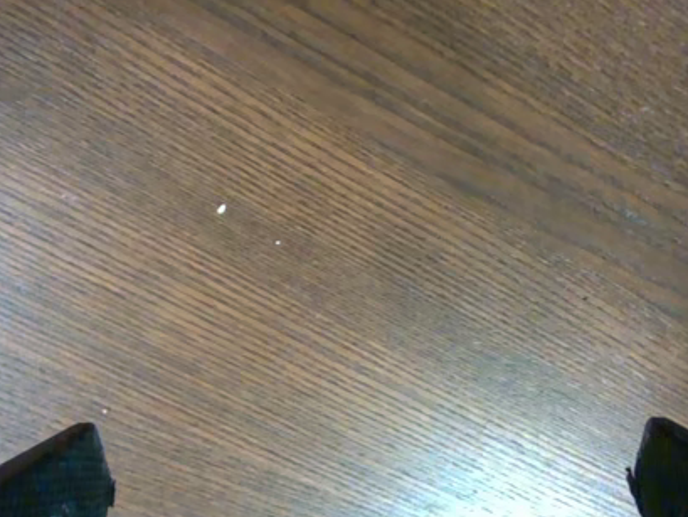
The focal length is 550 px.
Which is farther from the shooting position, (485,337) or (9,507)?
(485,337)

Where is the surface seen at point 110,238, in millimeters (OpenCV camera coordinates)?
(-64, -6, 155)

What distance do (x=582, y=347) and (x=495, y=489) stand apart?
5.5 cm

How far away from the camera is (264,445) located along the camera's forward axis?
170mm

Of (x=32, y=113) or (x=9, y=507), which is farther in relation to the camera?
(x=32, y=113)

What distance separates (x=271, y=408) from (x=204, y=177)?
0.234 ft

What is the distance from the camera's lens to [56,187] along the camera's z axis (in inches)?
5.98

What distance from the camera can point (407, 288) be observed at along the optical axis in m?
0.162

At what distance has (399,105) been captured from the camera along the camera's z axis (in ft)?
0.497

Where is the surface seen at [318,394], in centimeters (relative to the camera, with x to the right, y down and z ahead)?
(-0.7, 4.2, 16.8)

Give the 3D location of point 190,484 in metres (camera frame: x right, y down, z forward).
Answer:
(-0.047, 0.070, 0.172)

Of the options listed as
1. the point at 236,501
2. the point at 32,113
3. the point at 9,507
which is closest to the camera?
the point at 9,507

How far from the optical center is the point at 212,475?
0.171 metres

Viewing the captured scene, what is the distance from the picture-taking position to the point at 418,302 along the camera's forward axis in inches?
6.42

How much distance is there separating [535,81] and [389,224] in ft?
0.191

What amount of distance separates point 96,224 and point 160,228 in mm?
17

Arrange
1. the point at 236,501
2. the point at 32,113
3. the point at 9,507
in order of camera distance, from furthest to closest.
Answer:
the point at 236,501
the point at 32,113
the point at 9,507

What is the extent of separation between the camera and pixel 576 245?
0.531ft

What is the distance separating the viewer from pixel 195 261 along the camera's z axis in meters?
0.158

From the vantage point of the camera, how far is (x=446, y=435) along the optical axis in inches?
6.80

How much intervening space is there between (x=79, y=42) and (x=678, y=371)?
0.666ft

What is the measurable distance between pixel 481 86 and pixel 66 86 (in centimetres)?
11.2

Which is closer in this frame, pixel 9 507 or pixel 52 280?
pixel 9 507
